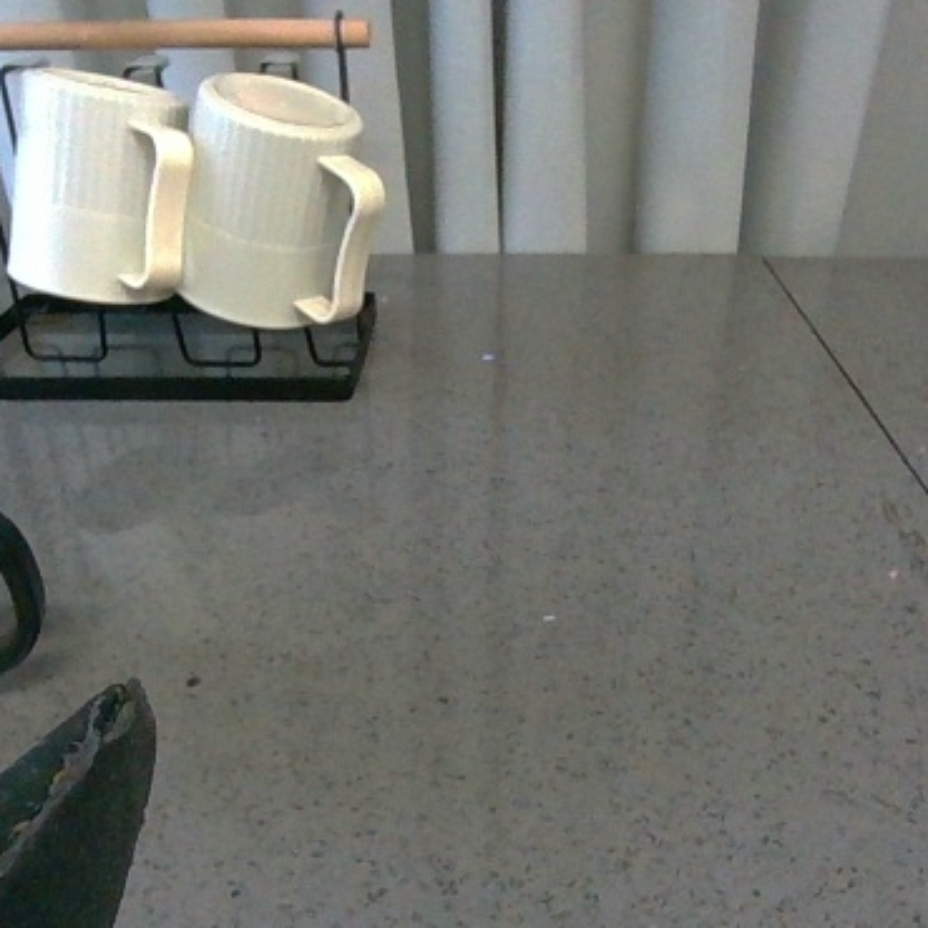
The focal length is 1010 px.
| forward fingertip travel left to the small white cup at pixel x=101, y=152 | 39.3 centimeters. |
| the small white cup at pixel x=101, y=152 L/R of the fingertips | Left. |
